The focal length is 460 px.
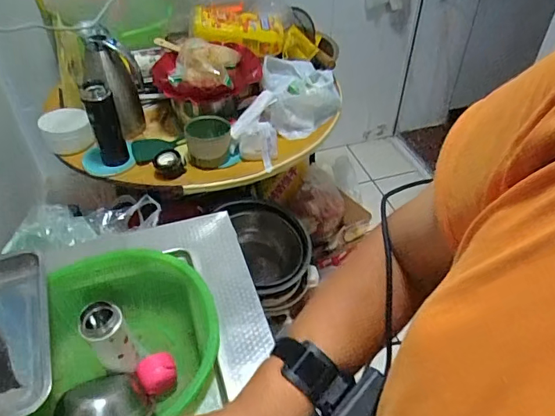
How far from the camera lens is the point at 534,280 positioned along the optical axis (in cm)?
23.5

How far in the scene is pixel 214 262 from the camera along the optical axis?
89.5 centimetres

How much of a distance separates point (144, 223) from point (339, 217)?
2.739 ft

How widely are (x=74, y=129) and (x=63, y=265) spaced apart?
35.3 cm

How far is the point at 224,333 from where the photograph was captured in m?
0.76

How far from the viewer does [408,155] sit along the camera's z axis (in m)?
2.00

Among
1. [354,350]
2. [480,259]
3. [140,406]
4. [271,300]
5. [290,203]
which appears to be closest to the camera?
[480,259]

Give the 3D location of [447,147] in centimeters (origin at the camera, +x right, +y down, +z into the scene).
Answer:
(12.7, -4.5, 34.5)

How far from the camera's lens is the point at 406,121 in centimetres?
204.4

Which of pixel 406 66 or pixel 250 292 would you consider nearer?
pixel 250 292

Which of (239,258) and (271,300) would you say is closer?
(239,258)

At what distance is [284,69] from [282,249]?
1.861 ft

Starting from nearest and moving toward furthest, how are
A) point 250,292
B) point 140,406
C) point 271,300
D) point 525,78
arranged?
1. point 525,78
2. point 140,406
3. point 250,292
4. point 271,300

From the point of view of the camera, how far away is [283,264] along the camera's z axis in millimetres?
1420

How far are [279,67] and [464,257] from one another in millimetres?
887

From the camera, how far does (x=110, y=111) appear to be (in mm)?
978

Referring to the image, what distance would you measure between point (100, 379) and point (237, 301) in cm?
25.4

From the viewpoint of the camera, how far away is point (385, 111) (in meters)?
1.98

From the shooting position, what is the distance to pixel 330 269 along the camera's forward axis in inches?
62.47

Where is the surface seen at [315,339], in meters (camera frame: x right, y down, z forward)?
(0.033, 0.113, 0.400)

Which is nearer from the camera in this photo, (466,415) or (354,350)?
(466,415)

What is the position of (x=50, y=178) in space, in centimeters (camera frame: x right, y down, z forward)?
(-75.3, -9.9, 153.4)

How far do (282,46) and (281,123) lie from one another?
0.774 feet
